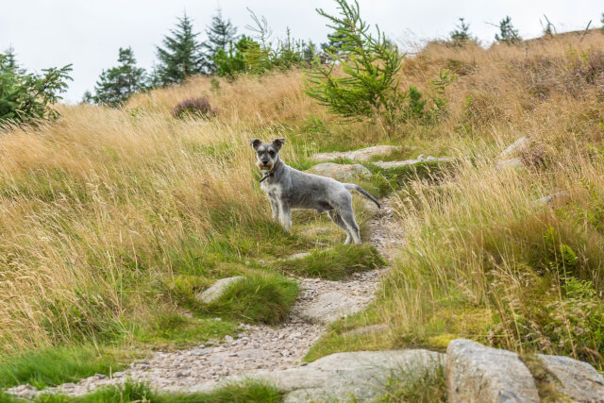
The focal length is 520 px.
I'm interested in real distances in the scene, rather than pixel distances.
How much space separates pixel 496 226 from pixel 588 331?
1643mm

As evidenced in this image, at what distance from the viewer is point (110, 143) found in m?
11.6

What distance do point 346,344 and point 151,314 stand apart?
7.02 feet

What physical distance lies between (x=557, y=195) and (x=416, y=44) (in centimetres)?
1331

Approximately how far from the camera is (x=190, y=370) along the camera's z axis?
4469mm

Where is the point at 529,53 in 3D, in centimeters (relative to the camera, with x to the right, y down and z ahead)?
(689, -448, 1573)

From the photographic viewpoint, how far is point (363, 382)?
12.0 feet

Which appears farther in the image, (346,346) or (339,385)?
(346,346)

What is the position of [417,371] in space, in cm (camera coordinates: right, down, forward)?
(82, 120, 367)

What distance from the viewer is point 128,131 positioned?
1196 cm

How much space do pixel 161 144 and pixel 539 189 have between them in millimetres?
7719

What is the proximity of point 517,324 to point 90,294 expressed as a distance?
4.36 meters

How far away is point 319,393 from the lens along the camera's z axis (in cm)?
360

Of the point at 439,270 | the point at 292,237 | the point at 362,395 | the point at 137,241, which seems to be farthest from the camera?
the point at 292,237

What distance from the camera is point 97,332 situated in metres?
5.32

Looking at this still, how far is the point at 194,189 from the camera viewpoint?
851 cm

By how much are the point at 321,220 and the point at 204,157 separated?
3.09m

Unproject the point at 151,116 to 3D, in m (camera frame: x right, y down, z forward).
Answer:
(-4.55, -2.57, 15.71)

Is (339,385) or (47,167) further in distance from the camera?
(47,167)

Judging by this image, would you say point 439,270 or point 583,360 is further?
point 439,270

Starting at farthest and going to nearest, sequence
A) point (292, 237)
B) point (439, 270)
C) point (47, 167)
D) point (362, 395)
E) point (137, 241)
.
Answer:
1. point (47, 167)
2. point (292, 237)
3. point (137, 241)
4. point (439, 270)
5. point (362, 395)

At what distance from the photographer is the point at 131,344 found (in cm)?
498

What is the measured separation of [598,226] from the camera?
5938 millimetres
